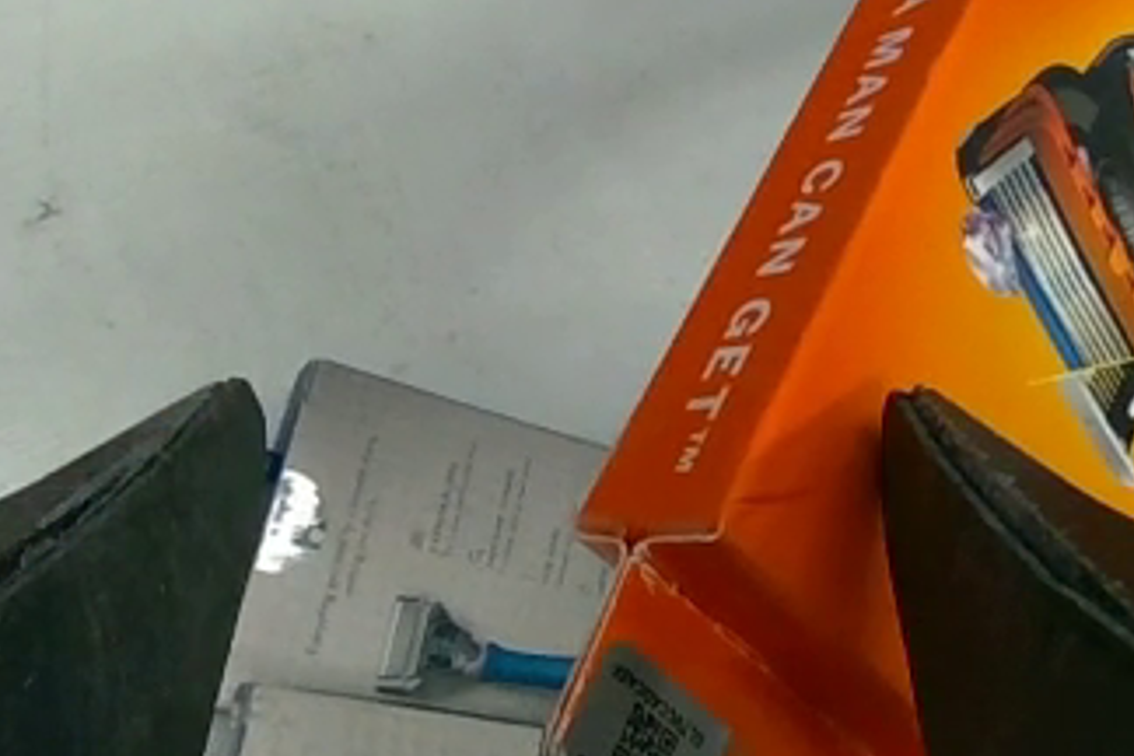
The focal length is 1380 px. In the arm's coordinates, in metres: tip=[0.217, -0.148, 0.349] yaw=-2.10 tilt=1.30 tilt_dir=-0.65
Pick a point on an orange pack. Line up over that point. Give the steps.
Orange pack: at (1062, 197)
Where the gripper would land: (198, 669)
Gap right in the picture ≈ 0.065 m
Gap up in the picture ≈ 0.035 m
Picture right, in the arm's axes = (cos(yaw), sin(yaw)) = (cos(-2.10), sin(-2.10)) = (-0.505, -0.863)
Picture up, in the arm's axes = (-sin(yaw), cos(yaw)) = (0.863, -0.505)
Move = gap right × picture right + gap up × picture up = 0.065 × (-0.505, -0.863) + 0.035 × (0.863, -0.505) = (-0.003, -0.074) m
New position = tip + move = (0.217, -0.148) + (-0.003, -0.074) = (0.214, -0.222) m
Length of the move = √((-0.003)² + (-0.074)²) = 0.074 m
Lined up to begin with (within 0.02 m)? 0.074 ≥ 0.02, so no
